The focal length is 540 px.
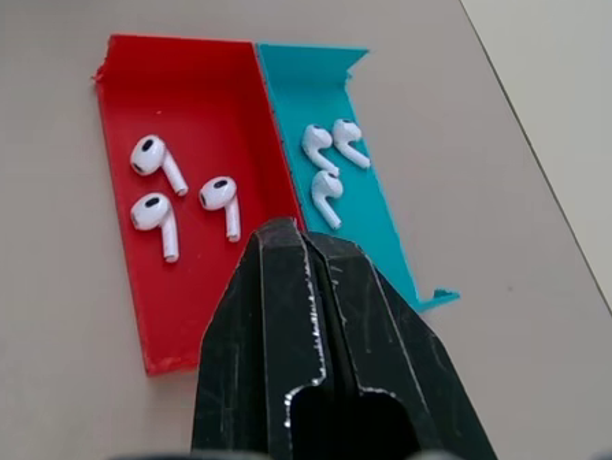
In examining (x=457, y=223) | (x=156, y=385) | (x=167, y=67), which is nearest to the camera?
(x=156, y=385)

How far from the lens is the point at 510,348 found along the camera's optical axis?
0.306 m

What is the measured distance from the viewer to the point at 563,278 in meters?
0.347

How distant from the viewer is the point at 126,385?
213 mm

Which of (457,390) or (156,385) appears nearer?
(457,390)

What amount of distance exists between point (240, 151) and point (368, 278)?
21.0 cm

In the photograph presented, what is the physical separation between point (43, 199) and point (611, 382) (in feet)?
1.062

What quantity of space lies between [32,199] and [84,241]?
29mm

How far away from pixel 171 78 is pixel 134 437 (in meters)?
0.168

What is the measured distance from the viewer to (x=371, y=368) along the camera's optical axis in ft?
0.205

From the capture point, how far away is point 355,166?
0.996 feet

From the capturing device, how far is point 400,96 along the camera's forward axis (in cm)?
34.7

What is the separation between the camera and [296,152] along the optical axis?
11.41 inches

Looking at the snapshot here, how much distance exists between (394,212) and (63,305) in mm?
179

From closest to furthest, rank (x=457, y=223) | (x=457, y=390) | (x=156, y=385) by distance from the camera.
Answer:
1. (x=457, y=390)
2. (x=156, y=385)
3. (x=457, y=223)

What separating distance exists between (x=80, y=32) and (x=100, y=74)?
0.033 metres

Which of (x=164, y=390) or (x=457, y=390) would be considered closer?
(x=457, y=390)

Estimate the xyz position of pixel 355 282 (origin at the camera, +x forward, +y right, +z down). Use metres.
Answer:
(0.073, 0.006, 0.007)

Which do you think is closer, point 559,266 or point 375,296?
point 375,296

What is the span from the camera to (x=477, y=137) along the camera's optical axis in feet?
1.195

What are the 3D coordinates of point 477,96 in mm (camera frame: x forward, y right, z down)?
(382, 118, -93)

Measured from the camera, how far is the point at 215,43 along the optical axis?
0.255 meters

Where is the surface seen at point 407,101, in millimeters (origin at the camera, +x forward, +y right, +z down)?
(348, 64, -81)
